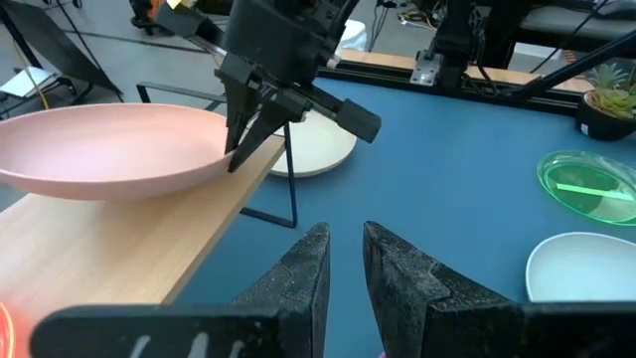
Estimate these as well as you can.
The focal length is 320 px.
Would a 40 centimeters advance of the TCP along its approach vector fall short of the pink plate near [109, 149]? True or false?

False.

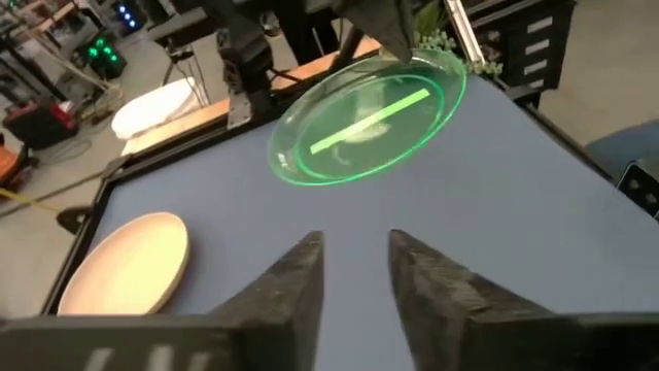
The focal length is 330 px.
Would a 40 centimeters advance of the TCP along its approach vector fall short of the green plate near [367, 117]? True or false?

False.

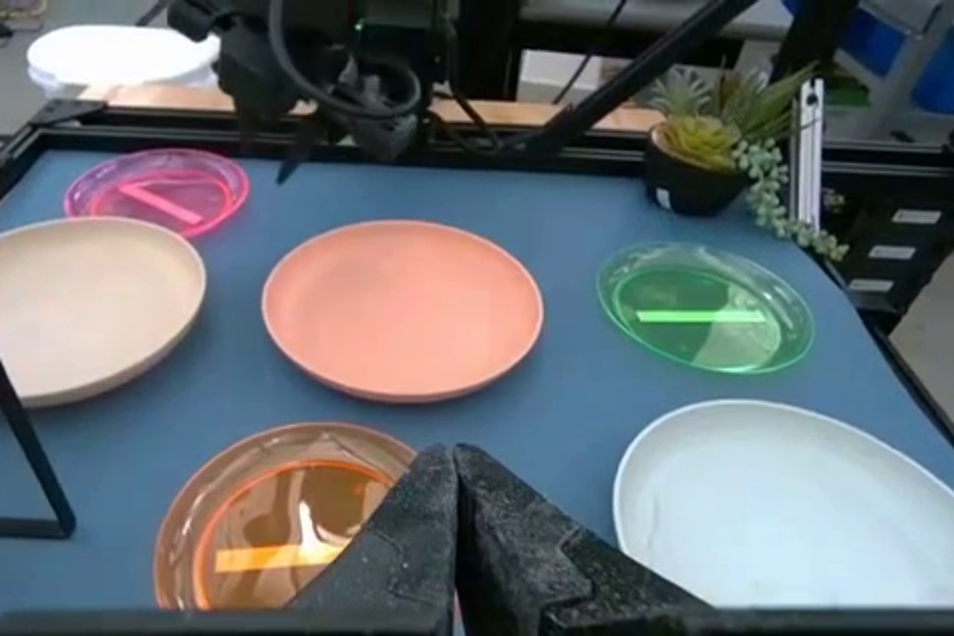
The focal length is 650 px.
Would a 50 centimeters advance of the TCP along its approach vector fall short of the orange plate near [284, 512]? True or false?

False.

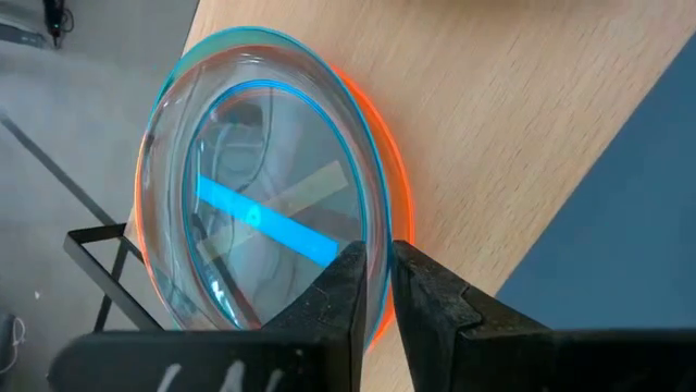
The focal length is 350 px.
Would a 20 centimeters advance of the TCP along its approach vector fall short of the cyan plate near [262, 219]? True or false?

False.

